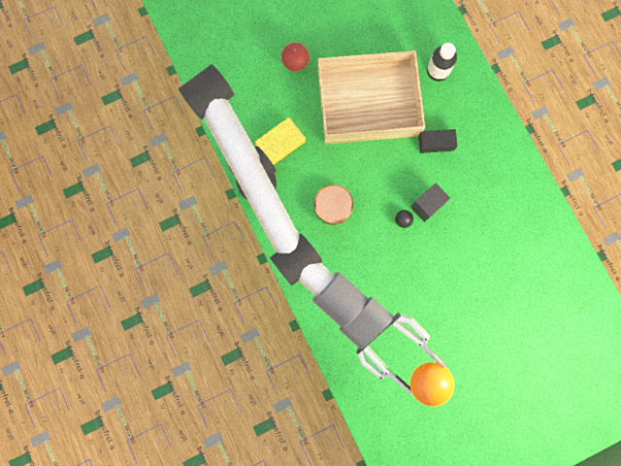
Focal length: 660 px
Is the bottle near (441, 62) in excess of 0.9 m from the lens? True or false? True.
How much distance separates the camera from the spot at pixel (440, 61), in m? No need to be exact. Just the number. 1.4
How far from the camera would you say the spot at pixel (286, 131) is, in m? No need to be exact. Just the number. 1.4
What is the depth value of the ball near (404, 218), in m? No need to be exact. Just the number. 1.4
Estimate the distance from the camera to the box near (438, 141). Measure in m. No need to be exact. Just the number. 1.4
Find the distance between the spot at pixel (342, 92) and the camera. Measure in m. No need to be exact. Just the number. 1.5
